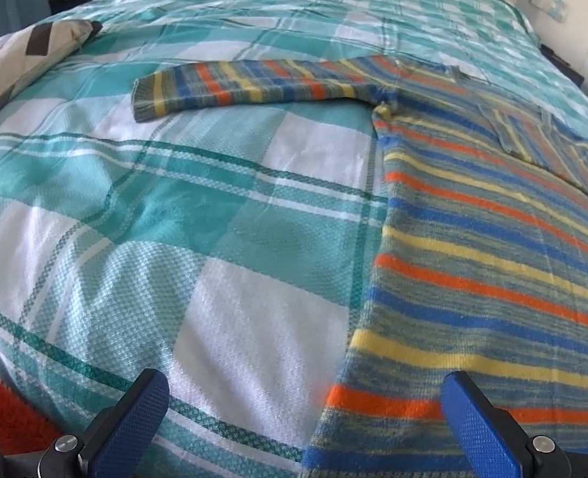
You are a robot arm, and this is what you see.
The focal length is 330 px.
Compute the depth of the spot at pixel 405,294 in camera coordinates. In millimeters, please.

165 millimeters

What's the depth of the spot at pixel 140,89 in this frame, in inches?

10.7 inches

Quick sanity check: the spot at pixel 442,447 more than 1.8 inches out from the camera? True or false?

true

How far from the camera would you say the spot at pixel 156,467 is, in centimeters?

11.6 centimeters

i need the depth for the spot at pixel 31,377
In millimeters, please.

120 millimeters

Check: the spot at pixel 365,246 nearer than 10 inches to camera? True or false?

true

